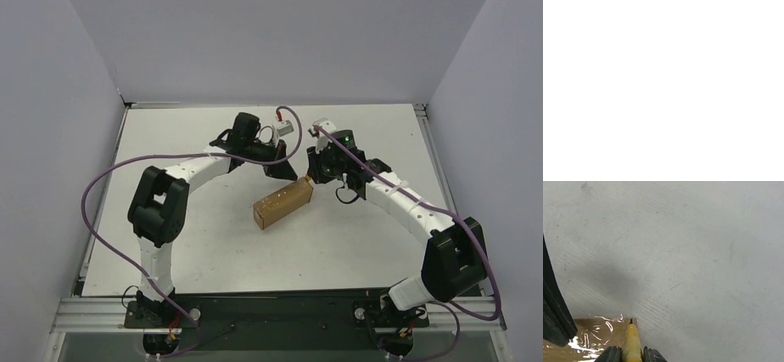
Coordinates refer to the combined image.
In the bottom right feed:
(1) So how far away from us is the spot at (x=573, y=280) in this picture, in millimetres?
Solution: approximately 289 millimetres
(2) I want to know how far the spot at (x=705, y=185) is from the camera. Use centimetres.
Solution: approximately 32.8 centimetres
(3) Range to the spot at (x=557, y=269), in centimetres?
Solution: approximately 29.1 centimetres
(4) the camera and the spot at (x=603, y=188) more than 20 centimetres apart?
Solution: yes
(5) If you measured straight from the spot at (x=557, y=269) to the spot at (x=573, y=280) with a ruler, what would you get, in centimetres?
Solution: approximately 2.6 centimetres
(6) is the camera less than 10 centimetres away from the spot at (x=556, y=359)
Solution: no
